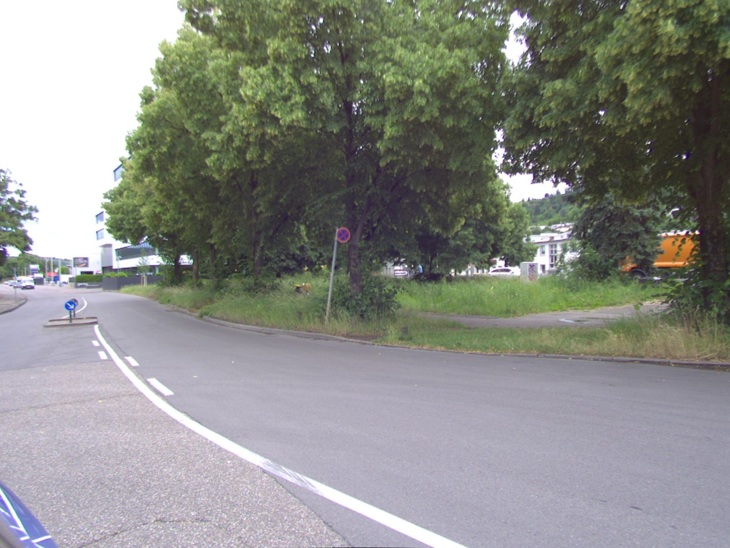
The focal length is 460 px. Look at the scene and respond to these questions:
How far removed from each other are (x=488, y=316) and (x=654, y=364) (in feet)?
29.2

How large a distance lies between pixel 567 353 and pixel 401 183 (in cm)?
722

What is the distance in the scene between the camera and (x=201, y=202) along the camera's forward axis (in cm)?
2284

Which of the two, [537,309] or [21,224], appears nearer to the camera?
[537,309]

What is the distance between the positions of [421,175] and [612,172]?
18.6 feet

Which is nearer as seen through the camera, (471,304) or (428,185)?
(428,185)

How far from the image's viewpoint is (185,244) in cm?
3315

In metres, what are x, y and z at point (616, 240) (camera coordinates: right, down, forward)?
(13.62, -1.76, 24.62)

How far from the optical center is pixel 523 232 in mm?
68280

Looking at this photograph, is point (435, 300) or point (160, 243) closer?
point (435, 300)

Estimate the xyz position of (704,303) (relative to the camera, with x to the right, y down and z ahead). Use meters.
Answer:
(7.15, 0.60, 9.58)

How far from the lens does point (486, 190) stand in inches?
580

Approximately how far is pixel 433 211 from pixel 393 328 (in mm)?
4883

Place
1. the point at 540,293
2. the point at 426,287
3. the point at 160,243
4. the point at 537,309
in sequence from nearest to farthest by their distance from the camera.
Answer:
1. the point at 537,309
2. the point at 540,293
3. the point at 426,287
4. the point at 160,243

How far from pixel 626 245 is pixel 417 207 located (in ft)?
48.3

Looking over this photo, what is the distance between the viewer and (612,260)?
2351 centimetres

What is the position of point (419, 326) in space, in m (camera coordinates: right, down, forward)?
(1.67, 1.55, 13.87)

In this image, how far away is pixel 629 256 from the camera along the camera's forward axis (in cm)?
2308

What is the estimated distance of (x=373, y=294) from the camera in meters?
14.6

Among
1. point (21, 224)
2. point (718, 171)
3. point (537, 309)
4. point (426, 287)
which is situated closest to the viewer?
point (718, 171)

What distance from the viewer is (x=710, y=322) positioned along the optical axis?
8841mm

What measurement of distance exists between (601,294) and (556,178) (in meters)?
9.18

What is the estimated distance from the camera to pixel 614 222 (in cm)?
2362
